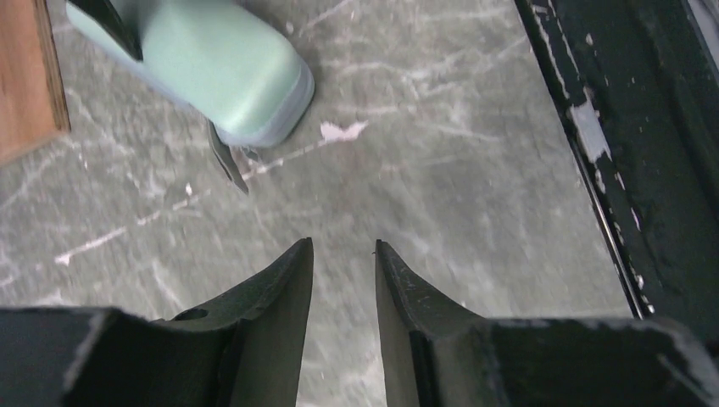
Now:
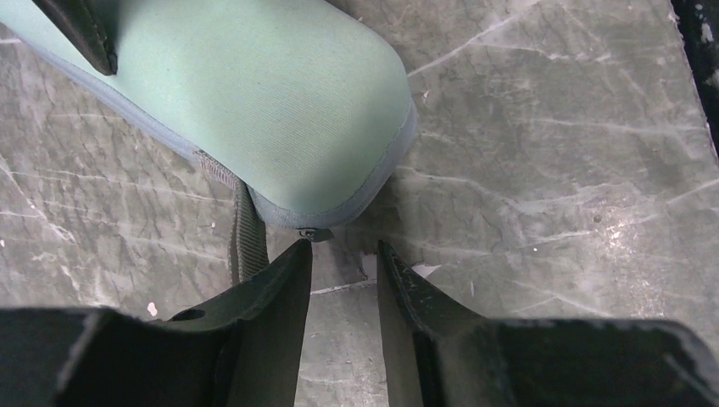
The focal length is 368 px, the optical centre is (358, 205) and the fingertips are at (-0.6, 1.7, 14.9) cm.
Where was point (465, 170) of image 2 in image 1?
[379, 57]
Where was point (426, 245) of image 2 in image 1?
[359, 110]
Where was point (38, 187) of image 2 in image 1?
[108, 121]
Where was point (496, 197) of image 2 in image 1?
[399, 71]
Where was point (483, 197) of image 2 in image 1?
[391, 73]
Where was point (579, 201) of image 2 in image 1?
[447, 64]
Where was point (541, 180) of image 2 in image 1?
[424, 55]
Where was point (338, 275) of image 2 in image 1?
[290, 142]
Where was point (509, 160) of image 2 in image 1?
[405, 47]
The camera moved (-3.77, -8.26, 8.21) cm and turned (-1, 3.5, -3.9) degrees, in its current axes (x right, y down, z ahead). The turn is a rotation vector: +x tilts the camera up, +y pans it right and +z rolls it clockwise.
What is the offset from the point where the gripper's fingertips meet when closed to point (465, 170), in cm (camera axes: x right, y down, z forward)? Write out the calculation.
Same point in image 1: (379, 57)
Lens distortion: small
Corrected for the turn = (379, 57) rotated by (1, -3.5, 3.9) degrees = (367, 51)
Disparity in y = 51 - 170 = -119 px
Pixels from centre = 51 - 205 = -154 px
Depth = (focal length · move down - pixels from centre · move ahead) / disparity = (368 · (-8.26) - (-154) · 8.21) / (-119) = (-3039.68 - (-1264.34)) / (-119) = -1775.34 / (-119) = 14.9 cm
Right of the camera = (x - centre x) · depth / focal length = (465 - 358) · 14.9 / 368 = 4.3 cm
Down from the camera = (y - centre y) · depth / focal length = (170 - 205) · 14.9 / 368 = -1.4 cm
From the fingertips = (right, down, depth) - fingertips = (4.3, -1.4, 14.9) - (-0.6, 1.7, 14.9) = (4.9, -3.1, 0.0) cm
Between the fingers? no
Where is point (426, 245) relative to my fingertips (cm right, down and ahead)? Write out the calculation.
Same point in image 1: (359, 110)
Lens distortion: small
Corrected for the turn = (359, 110) rotated by (1, -3.5, 3.9) degrees = (343, 103)
Disparity in y = 103 - 245 = -142 px
Pixels from centre = 103 - 205 = -102 px
Depth = (focal length · move down - pixels from centre · move ahead) / disparity = (368 · (-8.26) - (-102) · 8.21) / (-142) = (-3039.68 - (-837.42)) / (-142) = -2202.26 / (-142) = 15.5 cm
Right of the camera = (x - centre x) · depth / focal length = (426 - 358) · 15.5 / 368 = 2.9 cm
Down from the camera = (y - centre y) · depth / focal length = (245 - 205) · 15.5 / 368 = 1.7 cm
From the fingertips = (right, down, depth) - fingertips = (2.9, 1.7, 15.5) - (-0.6, 1.7, 14.9) = (3.5, 0.0, 0.6) cm
Between the fingers? maybe
